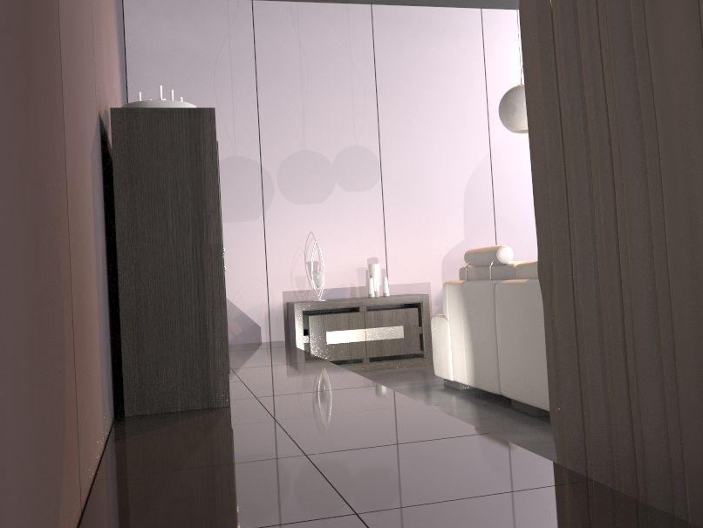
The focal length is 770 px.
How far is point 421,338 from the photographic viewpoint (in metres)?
6.10

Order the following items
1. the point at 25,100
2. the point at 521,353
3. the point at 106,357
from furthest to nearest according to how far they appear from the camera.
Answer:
the point at 521,353
the point at 106,357
the point at 25,100

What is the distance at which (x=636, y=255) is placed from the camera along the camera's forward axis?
1622 mm

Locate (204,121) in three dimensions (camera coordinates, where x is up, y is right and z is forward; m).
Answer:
(0.51, -0.53, 2.78)

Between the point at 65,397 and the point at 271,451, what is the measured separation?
0.71 m

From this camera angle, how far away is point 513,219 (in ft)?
22.0

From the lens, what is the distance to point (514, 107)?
461cm

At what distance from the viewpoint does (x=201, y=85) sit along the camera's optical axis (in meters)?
6.10

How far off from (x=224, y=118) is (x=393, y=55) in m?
1.53

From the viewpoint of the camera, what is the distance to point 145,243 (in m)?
2.72

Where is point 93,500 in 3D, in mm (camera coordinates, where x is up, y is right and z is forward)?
(-498, -543, 1654)

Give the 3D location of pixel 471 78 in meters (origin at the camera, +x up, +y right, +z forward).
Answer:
(1.61, 1.04, 6.65)

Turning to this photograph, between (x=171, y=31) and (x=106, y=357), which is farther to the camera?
(x=171, y=31)

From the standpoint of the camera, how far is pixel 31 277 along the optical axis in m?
1.11

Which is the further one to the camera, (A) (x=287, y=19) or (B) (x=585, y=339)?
(A) (x=287, y=19)

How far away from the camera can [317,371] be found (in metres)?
3.65

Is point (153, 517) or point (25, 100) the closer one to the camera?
point (25, 100)

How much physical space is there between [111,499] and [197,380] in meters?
1.11

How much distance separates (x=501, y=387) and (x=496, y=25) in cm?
389

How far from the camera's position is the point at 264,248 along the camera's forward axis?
6183 mm

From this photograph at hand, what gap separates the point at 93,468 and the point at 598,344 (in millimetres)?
1245

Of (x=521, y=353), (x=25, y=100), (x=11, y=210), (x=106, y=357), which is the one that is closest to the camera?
(x=11, y=210)

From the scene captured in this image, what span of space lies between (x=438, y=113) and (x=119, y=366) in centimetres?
412
